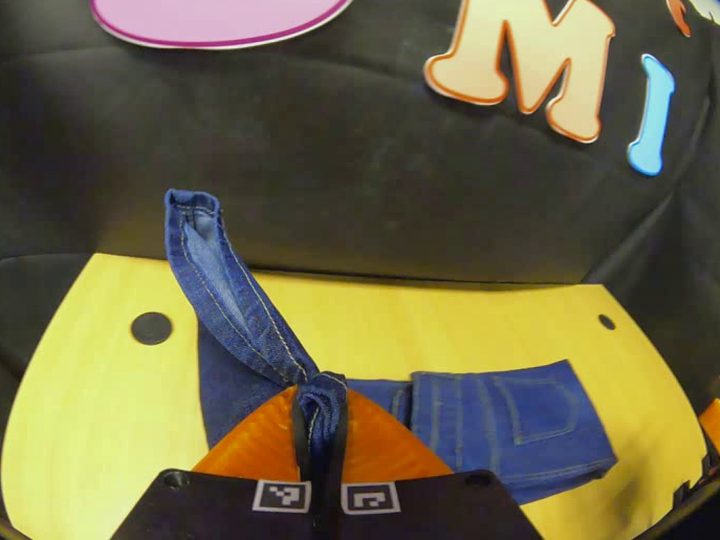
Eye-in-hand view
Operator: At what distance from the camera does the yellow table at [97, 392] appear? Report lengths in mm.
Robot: 253
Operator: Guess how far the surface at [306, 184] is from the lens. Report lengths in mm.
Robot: 353
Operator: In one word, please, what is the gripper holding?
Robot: Denim
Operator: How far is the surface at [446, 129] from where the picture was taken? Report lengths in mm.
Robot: 330
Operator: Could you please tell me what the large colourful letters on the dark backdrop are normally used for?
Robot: They are normally used to spell out words or names as decoration.
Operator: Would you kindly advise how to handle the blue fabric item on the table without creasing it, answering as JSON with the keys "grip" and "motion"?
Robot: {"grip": "hold it gently but firmly by an edge", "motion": "lift slowly and lay it flat, smoothing out any folds"}
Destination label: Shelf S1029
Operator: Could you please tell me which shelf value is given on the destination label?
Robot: Shelf S1029
